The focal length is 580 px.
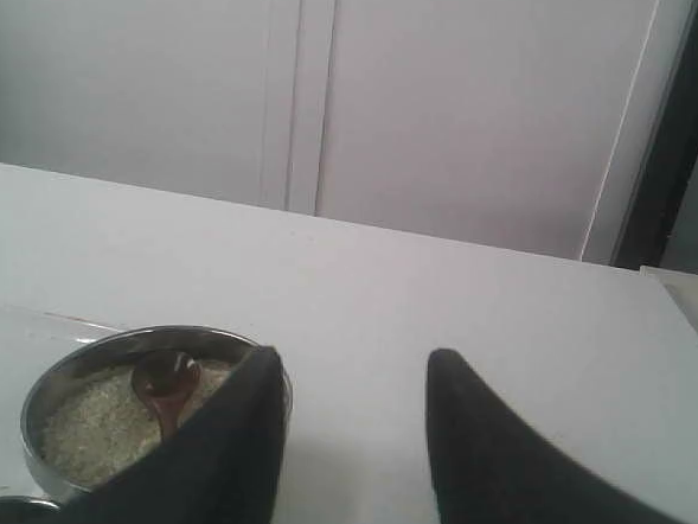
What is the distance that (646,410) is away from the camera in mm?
492

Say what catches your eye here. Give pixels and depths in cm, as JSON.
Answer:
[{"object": "rice", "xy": [88, 423], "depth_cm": 33.0}, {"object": "spoon", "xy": [166, 382], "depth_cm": 35.8}, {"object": "bowl", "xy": [45, 397], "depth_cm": 33.0}]

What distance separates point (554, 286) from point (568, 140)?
38.9 centimetres

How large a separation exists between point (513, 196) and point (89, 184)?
676 mm

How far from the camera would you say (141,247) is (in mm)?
636

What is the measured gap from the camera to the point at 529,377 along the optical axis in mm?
511

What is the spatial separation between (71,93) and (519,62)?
78.6 centimetres

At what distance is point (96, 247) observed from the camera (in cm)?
62.3

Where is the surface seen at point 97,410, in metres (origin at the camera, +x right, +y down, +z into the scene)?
(-0.142, 0.084, 0.338)

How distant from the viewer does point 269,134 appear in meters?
1.032

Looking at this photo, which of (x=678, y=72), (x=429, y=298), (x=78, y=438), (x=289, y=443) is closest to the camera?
(x=78, y=438)

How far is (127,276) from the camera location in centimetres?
57.6

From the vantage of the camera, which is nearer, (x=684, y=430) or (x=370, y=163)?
(x=684, y=430)

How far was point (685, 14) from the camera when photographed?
2.828 ft

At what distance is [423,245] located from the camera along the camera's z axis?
73.2cm

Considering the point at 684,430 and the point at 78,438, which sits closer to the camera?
the point at 78,438

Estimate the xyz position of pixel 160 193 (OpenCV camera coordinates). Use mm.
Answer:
(-250, -91, 776)

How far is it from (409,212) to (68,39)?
2.202ft
